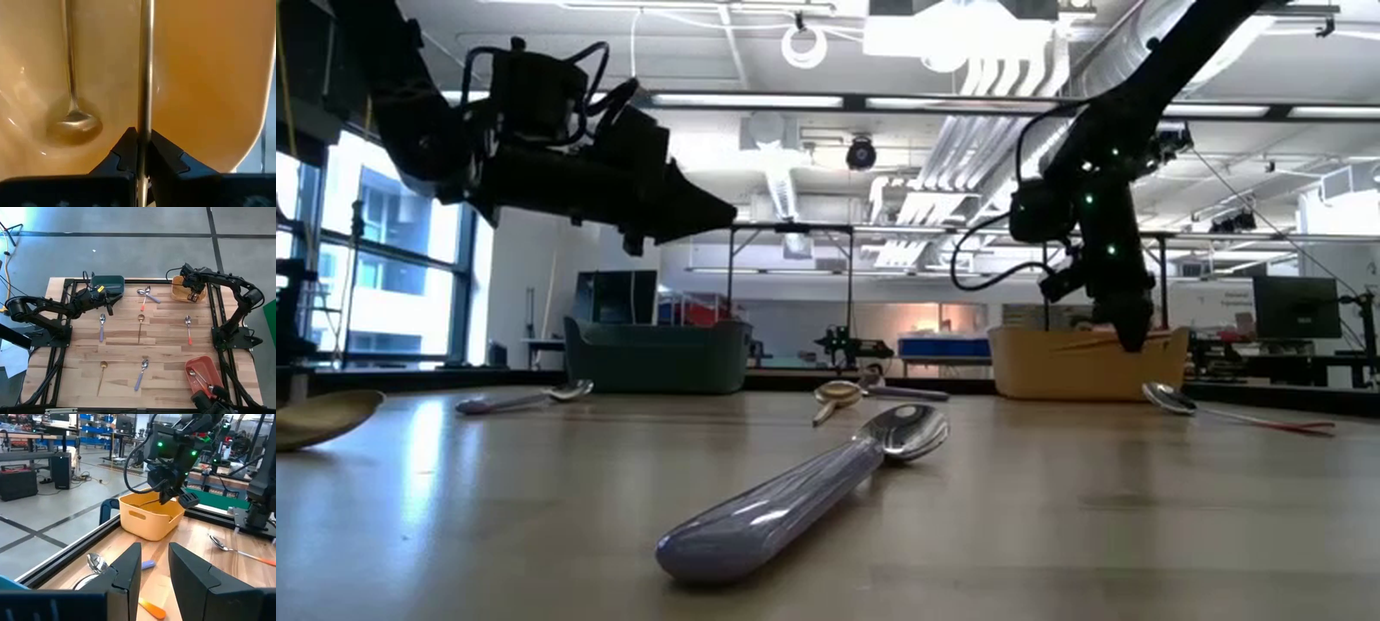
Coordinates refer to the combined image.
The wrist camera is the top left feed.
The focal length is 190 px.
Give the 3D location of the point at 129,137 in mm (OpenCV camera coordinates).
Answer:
(-4, 16, 89)

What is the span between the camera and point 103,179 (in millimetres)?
34

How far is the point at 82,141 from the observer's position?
0.488 ft

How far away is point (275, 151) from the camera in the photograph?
271.9cm

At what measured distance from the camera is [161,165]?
0.238ft

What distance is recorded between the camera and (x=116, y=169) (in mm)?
60

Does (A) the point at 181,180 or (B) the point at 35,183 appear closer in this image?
(B) the point at 35,183

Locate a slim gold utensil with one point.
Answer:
[145,68]

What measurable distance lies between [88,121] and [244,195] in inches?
5.00

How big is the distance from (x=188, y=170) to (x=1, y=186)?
51 millimetres

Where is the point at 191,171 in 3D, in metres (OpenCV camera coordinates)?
(0.017, 0.022, 0.061)

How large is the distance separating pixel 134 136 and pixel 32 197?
59 mm

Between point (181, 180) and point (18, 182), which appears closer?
point (18, 182)

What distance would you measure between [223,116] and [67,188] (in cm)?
13.2

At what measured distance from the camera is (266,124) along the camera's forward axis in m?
2.272

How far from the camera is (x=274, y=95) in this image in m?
2.056

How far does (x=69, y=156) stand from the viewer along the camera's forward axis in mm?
142
